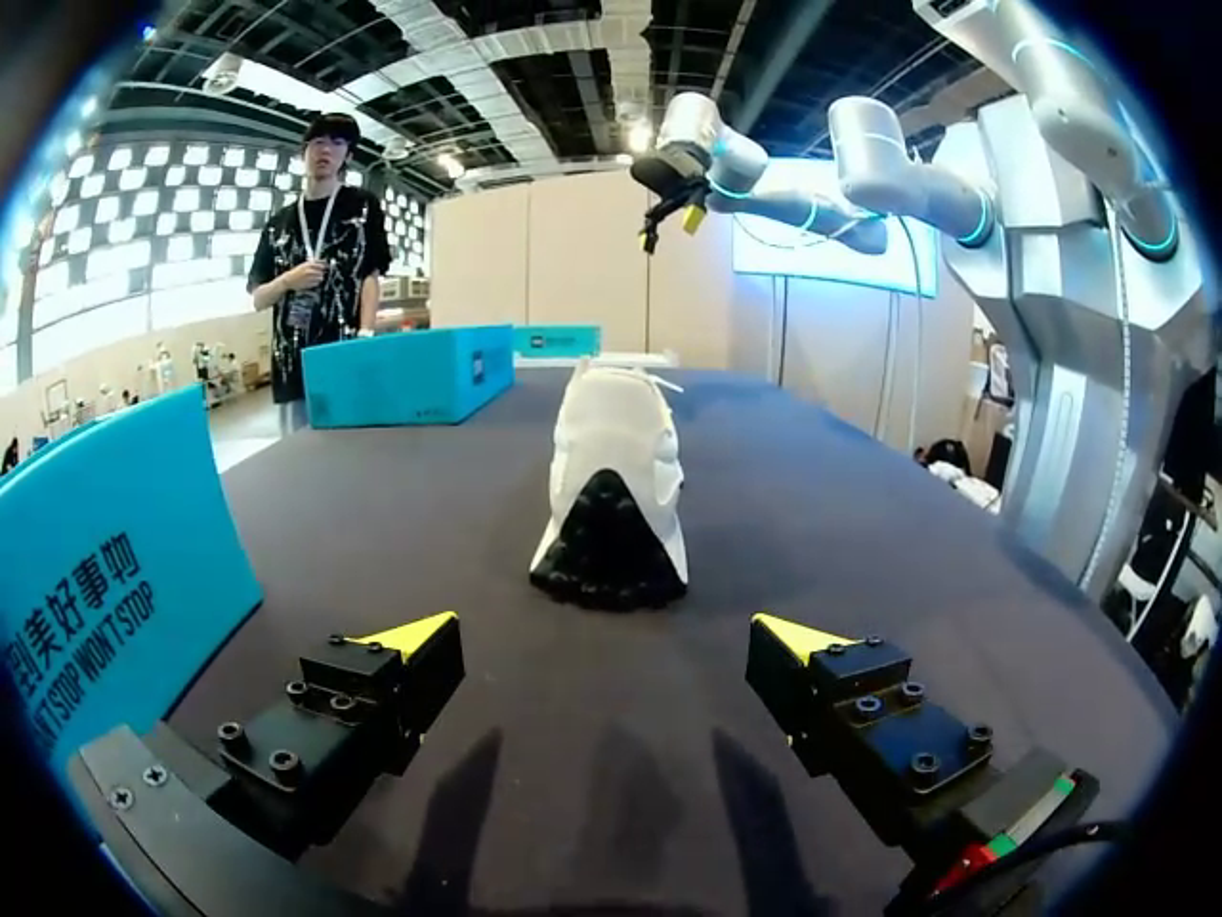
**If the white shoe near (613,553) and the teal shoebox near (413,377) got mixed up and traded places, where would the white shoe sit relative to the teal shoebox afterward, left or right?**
left

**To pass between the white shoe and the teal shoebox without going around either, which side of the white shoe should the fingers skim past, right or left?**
left

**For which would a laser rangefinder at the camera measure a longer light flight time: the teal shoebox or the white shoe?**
the teal shoebox

